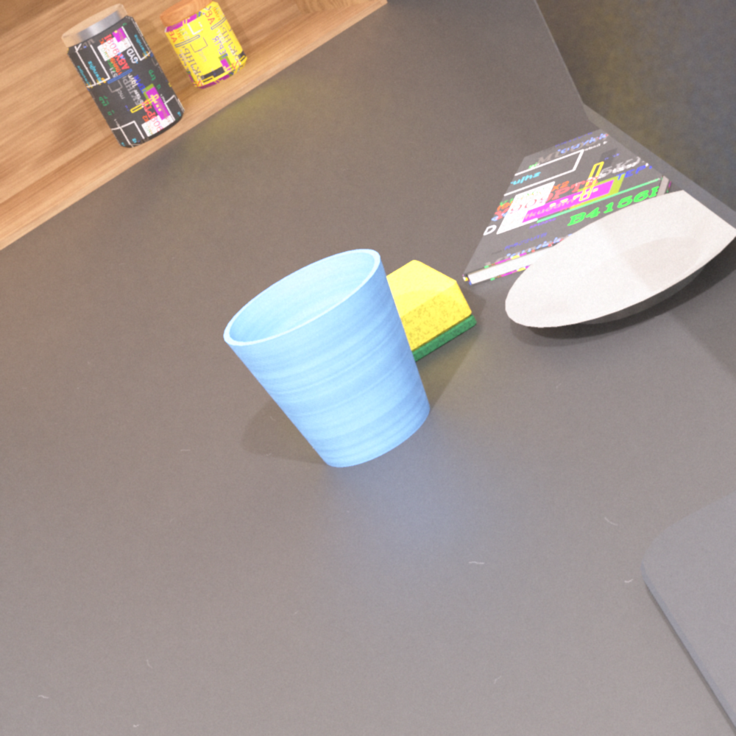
<question>Is the cup near (335, 357) more than 2000 mm from where the picture was taken?</question>
<answer>no</answer>
<question>From the camera's point of view, which is nearer: point (567, 151) or the plate near (620, 263)?</question>
<answer>plate near (620, 263)</answer>
<question>Out of point (316, 296) and the book near (560, 201), which one is the farther away?</question>
<answer>book near (560, 201)</answer>
<question>Depth estimate for point (217, 322), please. Give it in mm. Roughly is fine. Digits only.</question>
<answer>1200</answer>
<question>Could you estimate how far point (613, 108) is from the camera? Give it in mm. Roughly is fine. Digits only.</question>
<answer>676</answer>
<question>In this picture, how far from the camera is point (31, 707)? Give it in mm. Roughly is fine. Digits only.</question>
<answer>798</answer>
